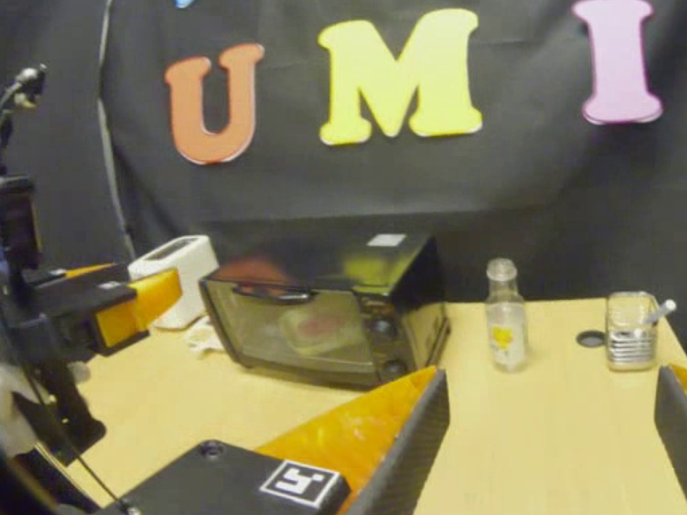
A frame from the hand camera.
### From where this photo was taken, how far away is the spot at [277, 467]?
9.0 cm

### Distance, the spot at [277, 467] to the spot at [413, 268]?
54.3 cm

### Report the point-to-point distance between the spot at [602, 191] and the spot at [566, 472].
62.7 cm

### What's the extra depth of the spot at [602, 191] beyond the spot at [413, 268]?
11.1 cm

